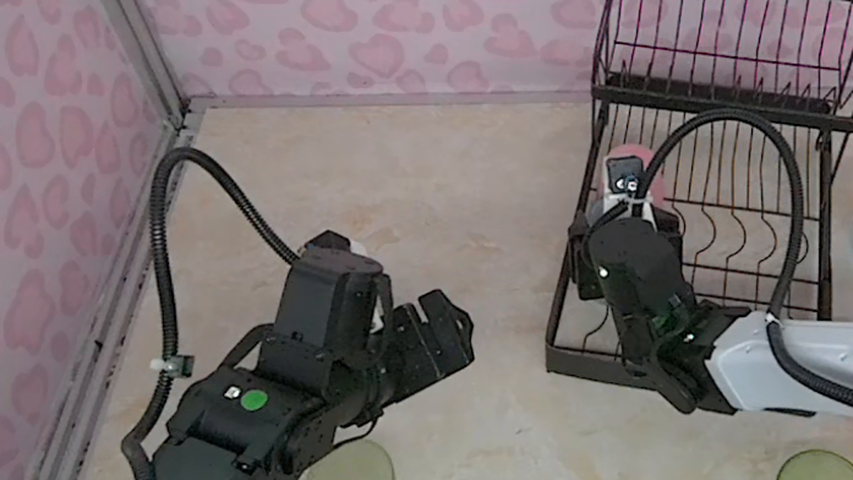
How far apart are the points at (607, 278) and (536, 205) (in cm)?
38.0
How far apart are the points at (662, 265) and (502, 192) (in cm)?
43.4
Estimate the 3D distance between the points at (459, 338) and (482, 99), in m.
0.566
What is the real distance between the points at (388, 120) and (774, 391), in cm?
70.8
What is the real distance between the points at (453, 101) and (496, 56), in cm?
8.5
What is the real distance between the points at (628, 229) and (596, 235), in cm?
2.7
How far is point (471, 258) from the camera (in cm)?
107.1
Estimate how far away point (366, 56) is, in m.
1.213
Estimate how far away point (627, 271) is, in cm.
72.6
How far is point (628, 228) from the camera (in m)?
0.758
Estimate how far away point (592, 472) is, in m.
0.907
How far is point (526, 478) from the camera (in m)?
0.905
